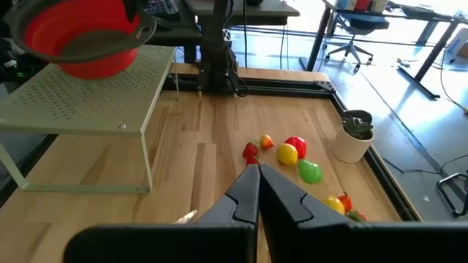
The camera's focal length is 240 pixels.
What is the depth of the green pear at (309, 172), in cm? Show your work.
Actual size ≈ 5.1 cm
Endpoints: (298, 168), (321, 177)
Apparent size = √((321 - 298)² + (177 - 168)²) = 25 px
Depth = focal length × actual size / apparent size = 240 × 5.1 / 25 = 49.0 cm
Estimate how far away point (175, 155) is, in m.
0.522
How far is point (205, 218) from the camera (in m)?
0.060
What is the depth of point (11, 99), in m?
0.375
